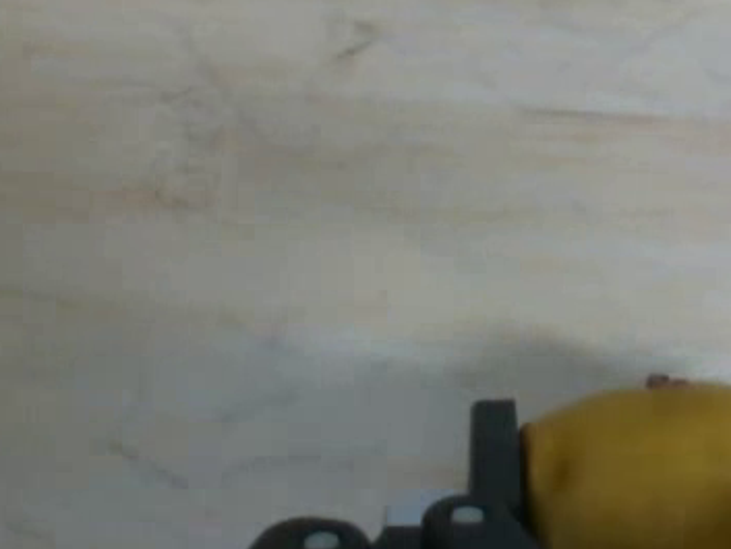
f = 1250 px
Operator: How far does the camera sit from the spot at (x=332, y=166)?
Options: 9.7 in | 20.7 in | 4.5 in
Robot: 9.7 in
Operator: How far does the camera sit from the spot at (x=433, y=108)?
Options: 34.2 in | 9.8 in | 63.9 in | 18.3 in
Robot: 9.8 in
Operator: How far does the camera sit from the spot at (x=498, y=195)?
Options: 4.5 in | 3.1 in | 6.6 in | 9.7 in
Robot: 9.7 in
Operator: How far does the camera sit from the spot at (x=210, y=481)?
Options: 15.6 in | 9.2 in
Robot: 9.2 in
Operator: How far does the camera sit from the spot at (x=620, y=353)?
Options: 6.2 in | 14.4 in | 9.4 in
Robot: 9.4 in
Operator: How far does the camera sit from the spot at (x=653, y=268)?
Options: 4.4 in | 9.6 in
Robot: 9.6 in
